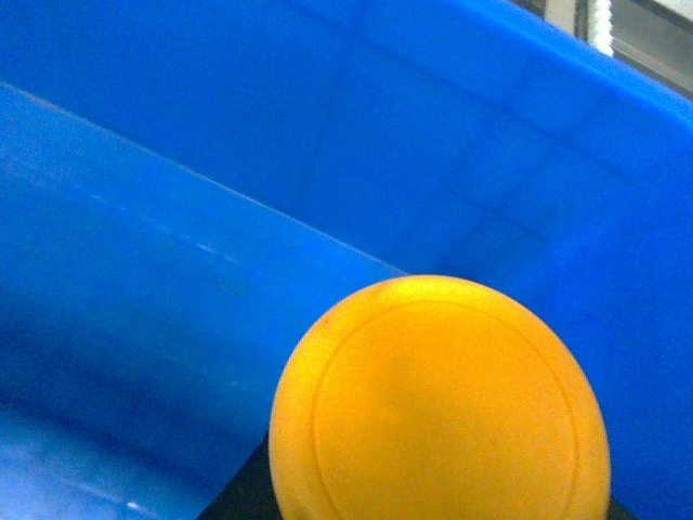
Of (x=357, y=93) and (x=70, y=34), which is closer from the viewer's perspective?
(x=357, y=93)

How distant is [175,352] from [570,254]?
203 millimetres

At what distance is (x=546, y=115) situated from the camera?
0.17 meters

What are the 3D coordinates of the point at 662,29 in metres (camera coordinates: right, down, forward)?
(0.489, -0.383, 0.683)

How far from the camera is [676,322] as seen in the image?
0.452 feet

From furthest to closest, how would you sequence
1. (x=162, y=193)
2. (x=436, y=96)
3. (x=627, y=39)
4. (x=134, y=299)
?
(x=627, y=39), (x=162, y=193), (x=134, y=299), (x=436, y=96)

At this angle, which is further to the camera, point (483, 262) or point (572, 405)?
point (483, 262)

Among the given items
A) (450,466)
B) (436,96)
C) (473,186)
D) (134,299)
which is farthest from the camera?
(134,299)

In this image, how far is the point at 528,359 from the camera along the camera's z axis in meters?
0.07

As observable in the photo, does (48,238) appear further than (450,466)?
Yes

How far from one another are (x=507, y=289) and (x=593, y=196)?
0.07 m

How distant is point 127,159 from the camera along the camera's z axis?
26.2 centimetres

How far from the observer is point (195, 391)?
22.1 centimetres

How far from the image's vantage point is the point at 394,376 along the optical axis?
6.3cm

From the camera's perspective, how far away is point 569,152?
0.18 metres

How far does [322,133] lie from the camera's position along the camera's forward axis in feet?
0.68

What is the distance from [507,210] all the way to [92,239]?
8.76 inches

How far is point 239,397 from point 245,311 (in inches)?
1.86

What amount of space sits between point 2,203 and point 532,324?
27.9 centimetres

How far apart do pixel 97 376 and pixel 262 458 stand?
18.2cm

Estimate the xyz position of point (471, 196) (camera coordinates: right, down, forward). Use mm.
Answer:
(57, -36, 211)

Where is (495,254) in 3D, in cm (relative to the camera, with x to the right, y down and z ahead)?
(7.7, -0.9, 23.6)

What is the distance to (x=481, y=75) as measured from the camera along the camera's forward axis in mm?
164
